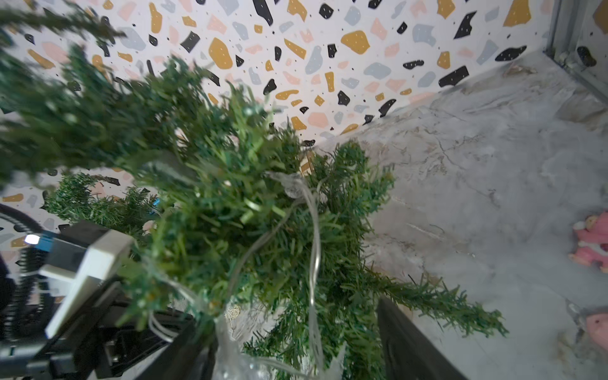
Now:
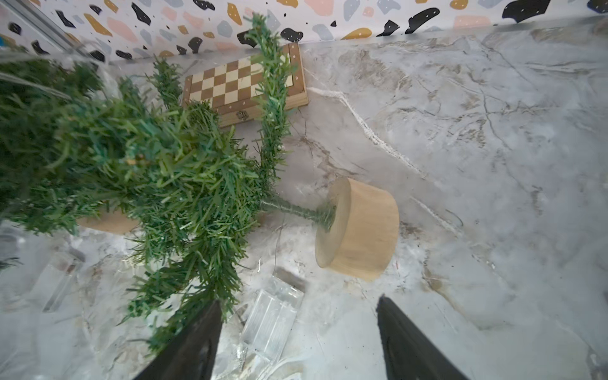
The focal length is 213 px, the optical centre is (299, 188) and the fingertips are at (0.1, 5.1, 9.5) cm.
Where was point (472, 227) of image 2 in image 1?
[451, 231]
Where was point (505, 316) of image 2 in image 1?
[490, 291]
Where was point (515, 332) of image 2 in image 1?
[502, 302]
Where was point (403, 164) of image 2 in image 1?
[393, 201]
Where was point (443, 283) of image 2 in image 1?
[439, 278]
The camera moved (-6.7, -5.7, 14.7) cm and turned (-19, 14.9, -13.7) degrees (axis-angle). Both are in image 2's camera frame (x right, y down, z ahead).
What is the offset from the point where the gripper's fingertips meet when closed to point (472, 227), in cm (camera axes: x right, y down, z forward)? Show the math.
In image 1: (451, 231)
Lens distortion: small
With the camera's turn undone = (451, 231) rotated by (19, -14.9, 13.7) degrees = (372, 183)
Disparity in x = 372 − 472 = -100 px
Pixels from centre = 372 − 299 = 73 px
Depth = (focal length × move right − pixels from centre × move ahead) / disparity = (213 × (-6.7) − 73 × 14.7) / (-100) = (-1427.1 − 1073.1) / (-100) = -2500.2 / (-100) = 25.0 cm
Right of the camera ≈ 20.4 cm
Down from the camera ≈ 4.2 cm
From the fingertips = (right, down, depth) − fingertips = (20.4, 4.2, 25.0) − (0.1, 5.1, 9.5) = (20.3, -0.9, 15.5) cm
Is that point where the fingertips would close? no
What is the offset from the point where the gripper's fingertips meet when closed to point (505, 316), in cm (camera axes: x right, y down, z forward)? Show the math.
In image 1: (490, 291)
Lens distortion: small
With the camera's turn undone = (490, 291) rotated by (19, -14.9, 13.7) degrees = (380, 231)
Disparity in x = 380 − 505 = -125 px
Pixels from centre = 380 − 299 = 81 px
Depth = (focal length × move right − pixels from centre × move ahead) / disparity = (213 × (-6.7) − 81 × 14.7) / (-125) = (-1427.1 − 1190.7) / (-125) = -2617.8 / (-125) = 20.9 cm
Right of the camera ≈ 20.3 cm
Down from the camera ≈ 11.7 cm
From the fingertips = (right, down, depth) − fingertips = (20.3, 11.7, 20.9) − (0.1, 5.1, 9.5) = (20.2, 6.6, 11.4) cm
Is that point where the fingertips would close? no
